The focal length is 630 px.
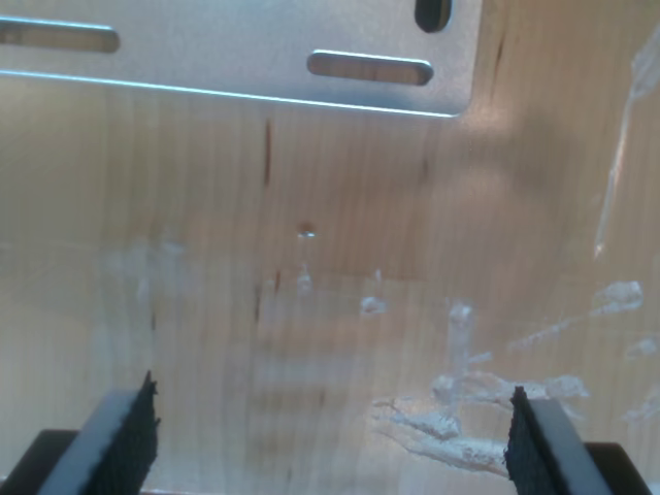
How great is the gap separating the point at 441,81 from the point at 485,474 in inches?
4.36

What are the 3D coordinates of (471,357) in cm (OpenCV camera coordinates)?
(3.7, 3.1, 17.6)

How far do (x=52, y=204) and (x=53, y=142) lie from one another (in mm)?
16

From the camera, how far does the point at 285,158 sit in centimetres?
16.5

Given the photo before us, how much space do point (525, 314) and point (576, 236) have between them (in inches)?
1.00

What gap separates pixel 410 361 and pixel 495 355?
0.078 feet

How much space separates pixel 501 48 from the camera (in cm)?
16.3

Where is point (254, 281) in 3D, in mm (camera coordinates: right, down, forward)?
(-23, 10, 170)

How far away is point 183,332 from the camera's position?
17.1 centimetres

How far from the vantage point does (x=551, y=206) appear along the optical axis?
0.560ft

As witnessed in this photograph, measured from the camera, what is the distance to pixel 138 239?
0.546 ft

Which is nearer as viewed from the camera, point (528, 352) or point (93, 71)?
point (93, 71)

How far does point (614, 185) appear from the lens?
0.171 metres

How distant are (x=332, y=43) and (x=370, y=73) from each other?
0.039ft

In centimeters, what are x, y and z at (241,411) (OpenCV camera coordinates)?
(-2.7, 4.7, 17.6)

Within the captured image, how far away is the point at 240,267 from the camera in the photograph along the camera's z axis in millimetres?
169

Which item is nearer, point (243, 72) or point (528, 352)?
point (243, 72)

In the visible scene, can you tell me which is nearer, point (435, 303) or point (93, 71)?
point (93, 71)

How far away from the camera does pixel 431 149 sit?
0.166 meters

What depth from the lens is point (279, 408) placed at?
176 millimetres

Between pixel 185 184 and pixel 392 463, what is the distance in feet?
0.318
